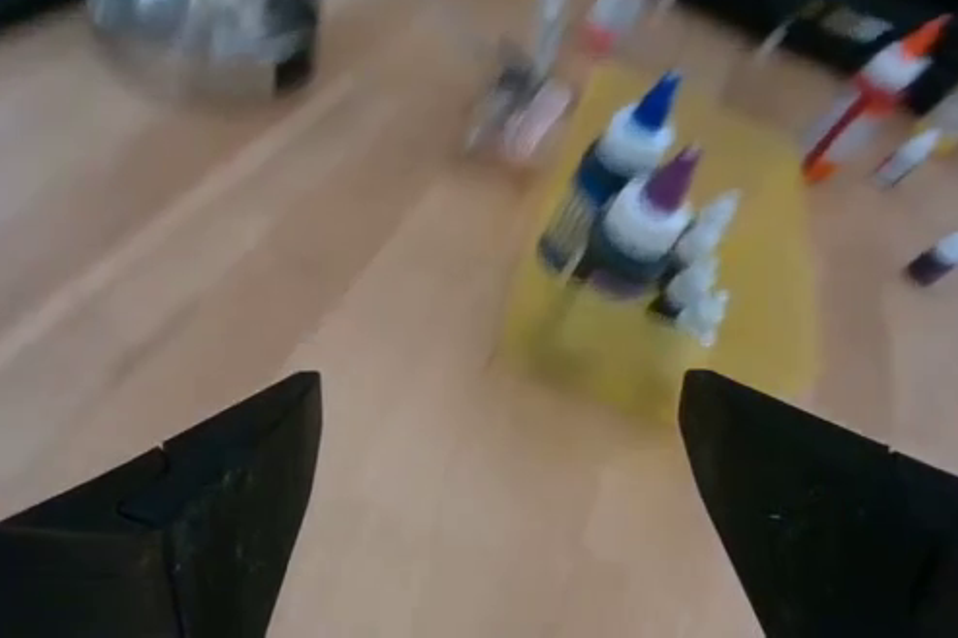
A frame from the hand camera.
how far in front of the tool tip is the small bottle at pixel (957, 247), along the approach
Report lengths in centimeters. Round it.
29 cm
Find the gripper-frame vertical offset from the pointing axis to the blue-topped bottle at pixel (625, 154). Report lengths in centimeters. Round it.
up: 2 cm
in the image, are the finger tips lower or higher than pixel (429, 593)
higher
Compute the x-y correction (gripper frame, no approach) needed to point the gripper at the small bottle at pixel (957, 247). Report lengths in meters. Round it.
right: 0.32 m, then down: 0.05 m
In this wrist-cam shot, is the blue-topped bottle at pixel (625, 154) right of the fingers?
yes
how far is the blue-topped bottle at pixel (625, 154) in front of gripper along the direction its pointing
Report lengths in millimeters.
171 mm
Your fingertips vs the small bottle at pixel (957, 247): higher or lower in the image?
lower
